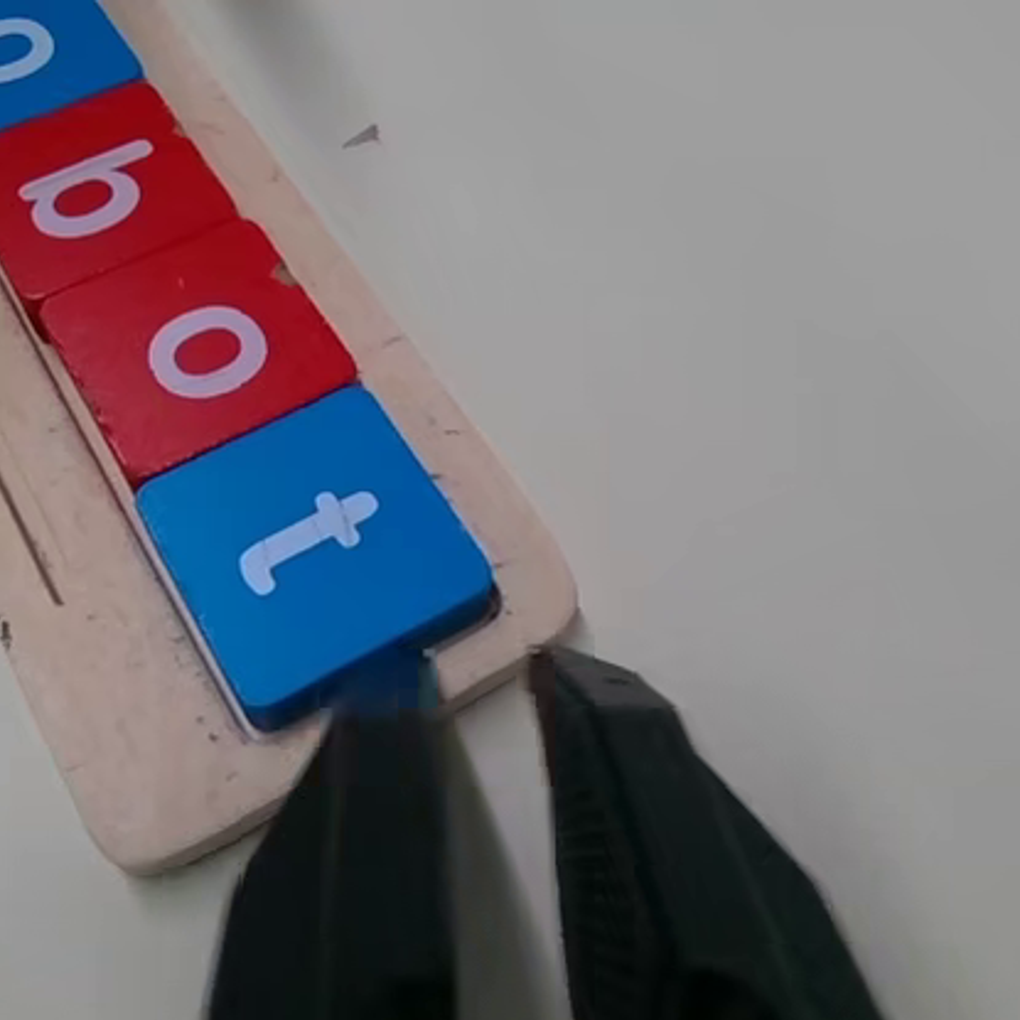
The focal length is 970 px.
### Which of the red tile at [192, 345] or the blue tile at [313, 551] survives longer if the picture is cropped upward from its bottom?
the red tile

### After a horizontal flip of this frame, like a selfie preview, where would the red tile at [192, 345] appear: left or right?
right

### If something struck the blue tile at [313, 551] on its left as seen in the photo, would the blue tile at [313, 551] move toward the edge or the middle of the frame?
the middle

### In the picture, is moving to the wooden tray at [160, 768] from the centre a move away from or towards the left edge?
towards

